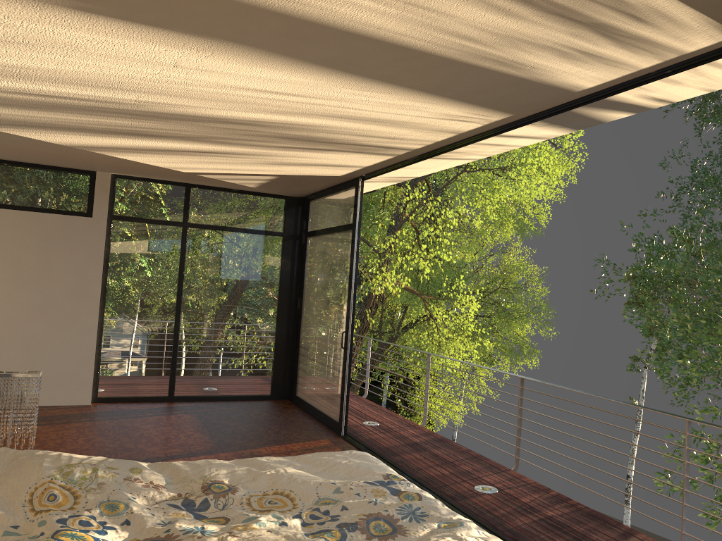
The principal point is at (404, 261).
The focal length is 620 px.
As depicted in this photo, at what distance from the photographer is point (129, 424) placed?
19.2 feet

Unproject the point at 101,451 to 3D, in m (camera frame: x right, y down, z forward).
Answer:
(-2.39, 1.50, 4.93)

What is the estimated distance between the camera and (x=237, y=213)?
738 centimetres

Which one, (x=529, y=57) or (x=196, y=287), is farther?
(x=196, y=287)

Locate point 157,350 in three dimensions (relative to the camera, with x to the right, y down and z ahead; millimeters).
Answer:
(-2765, 1000, 6972)

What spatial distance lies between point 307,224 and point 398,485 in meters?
5.17

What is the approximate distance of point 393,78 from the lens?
2599 millimetres

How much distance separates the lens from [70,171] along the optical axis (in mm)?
6597

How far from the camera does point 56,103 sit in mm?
2610

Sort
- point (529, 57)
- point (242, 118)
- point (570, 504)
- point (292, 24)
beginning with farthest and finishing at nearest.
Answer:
1. point (570, 504)
2. point (242, 118)
3. point (529, 57)
4. point (292, 24)

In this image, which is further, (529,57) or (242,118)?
(242,118)

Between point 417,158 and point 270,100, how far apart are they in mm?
2239

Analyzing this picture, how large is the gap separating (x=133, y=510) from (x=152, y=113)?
5.72ft

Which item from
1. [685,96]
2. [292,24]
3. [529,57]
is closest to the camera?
[292,24]

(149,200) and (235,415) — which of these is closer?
(235,415)

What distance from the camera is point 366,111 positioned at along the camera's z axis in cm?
319

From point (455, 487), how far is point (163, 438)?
2.62m

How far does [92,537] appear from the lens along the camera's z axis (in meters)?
1.85

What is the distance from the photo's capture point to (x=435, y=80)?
268 cm

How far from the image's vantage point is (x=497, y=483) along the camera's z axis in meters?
4.74

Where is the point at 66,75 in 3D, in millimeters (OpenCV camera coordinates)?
(-1212, -668, 2235)

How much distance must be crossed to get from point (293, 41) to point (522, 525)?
320 cm

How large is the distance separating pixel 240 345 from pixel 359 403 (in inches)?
62.8
